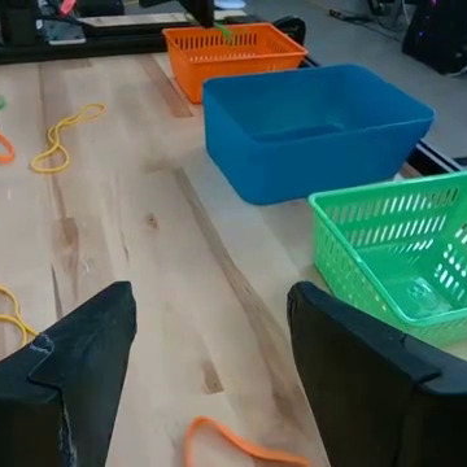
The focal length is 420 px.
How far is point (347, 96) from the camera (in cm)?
45.9
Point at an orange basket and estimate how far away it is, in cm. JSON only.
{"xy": [253, 40], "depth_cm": 57.7}
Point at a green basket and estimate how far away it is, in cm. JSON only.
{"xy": [444, 257], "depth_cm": 32.6}
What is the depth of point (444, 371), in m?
0.063
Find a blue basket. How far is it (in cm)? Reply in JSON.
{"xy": [326, 103], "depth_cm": 46.4}
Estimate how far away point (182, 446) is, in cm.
22.0
